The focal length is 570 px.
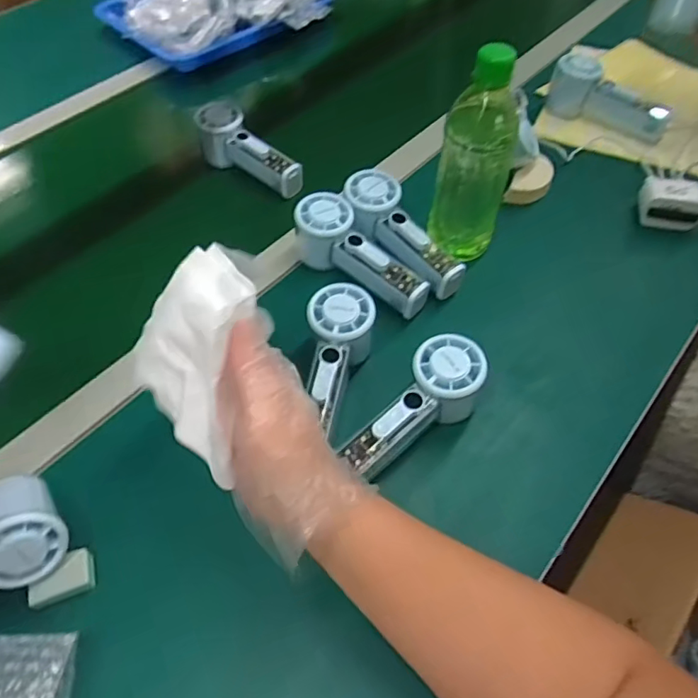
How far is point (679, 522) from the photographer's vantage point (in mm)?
748

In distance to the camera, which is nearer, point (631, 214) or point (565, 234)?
point (631, 214)

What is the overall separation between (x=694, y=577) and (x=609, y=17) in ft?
2.68

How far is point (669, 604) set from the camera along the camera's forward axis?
2.606 ft

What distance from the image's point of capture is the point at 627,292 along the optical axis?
0.73 m

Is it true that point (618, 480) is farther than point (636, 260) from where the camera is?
Yes

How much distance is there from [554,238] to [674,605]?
53.8 centimetres

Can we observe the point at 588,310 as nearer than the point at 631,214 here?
No

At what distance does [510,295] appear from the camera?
3.095 ft

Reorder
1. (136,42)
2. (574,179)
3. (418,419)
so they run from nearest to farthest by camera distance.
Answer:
(574,179) → (136,42) → (418,419)

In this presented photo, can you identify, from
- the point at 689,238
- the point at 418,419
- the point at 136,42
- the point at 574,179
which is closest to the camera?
the point at 689,238

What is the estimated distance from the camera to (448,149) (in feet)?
1.66

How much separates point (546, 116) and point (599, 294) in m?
0.25

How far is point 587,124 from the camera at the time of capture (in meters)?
0.72

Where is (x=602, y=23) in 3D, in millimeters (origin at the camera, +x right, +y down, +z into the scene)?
(385, -494, 863)

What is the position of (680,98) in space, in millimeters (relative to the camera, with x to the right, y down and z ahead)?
(440, -332, 756)

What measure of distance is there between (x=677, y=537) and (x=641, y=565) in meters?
0.08

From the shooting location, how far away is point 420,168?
68.4cm

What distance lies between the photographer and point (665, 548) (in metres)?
0.77

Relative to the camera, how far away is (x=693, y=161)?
672 millimetres

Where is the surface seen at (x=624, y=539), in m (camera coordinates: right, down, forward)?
(0.392, 0.270, 0.808)

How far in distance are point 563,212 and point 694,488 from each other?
0.45 metres
